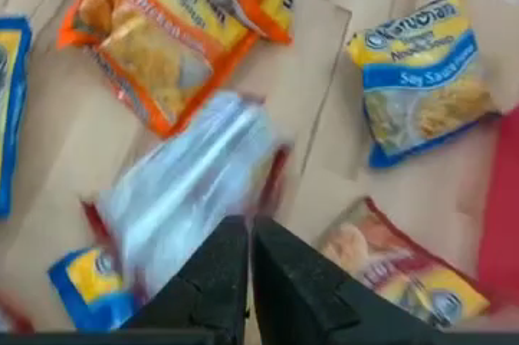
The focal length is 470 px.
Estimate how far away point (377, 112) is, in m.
0.37
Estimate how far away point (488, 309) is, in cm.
29.9
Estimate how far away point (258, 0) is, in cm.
37.4
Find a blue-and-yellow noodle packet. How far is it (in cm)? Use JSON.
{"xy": [427, 99], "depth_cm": 37.2}
